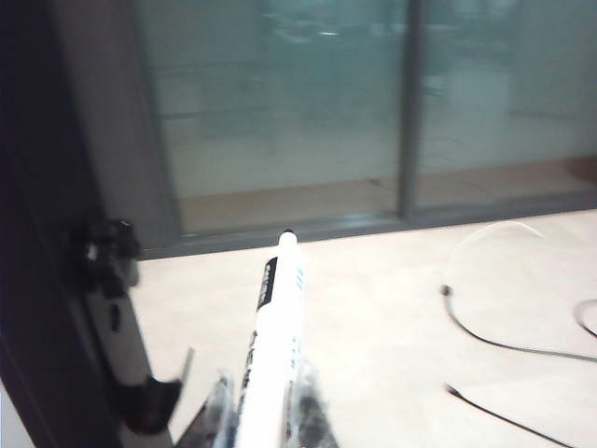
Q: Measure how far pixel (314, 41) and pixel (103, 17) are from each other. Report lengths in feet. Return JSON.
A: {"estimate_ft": 2.4}
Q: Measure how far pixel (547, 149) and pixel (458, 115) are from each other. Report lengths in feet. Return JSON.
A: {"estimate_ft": 1.5}
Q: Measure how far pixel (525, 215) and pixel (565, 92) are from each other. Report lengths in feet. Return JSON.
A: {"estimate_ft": 1.9}
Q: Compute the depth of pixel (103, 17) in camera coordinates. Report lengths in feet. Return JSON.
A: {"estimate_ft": 4.4}
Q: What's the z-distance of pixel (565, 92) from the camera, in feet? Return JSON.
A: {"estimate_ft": 5.9}
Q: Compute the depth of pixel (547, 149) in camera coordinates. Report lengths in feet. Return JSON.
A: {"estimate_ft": 6.3}
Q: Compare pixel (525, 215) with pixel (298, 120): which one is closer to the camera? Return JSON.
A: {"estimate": "pixel (298, 120)"}
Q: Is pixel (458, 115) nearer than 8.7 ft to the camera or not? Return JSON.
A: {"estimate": true}
